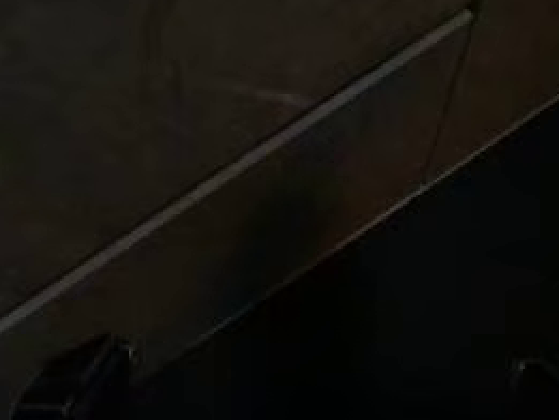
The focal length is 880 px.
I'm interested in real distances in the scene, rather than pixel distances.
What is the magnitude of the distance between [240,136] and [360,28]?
6.6 cm

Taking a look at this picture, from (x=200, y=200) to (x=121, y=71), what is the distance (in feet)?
0.432

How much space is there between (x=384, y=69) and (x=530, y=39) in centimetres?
14.0

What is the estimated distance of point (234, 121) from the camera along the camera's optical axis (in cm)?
35.5

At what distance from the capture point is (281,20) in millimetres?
311

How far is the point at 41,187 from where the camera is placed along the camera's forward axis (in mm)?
301

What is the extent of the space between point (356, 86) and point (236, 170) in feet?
0.220

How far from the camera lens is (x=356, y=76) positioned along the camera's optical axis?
1.287 ft

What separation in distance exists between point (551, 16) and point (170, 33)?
0.961ft

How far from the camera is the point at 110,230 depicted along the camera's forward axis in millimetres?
366

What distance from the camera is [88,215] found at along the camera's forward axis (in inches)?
13.46

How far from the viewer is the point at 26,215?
0.311 metres

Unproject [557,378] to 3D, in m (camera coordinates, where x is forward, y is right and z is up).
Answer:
(0.108, 0.035, -0.021)

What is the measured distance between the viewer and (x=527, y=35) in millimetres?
496

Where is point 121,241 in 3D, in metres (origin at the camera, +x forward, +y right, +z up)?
(0.382, -0.070, -0.014)

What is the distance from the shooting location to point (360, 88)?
0.407 metres

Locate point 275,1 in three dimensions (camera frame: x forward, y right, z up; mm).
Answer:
(297, -2, 70)
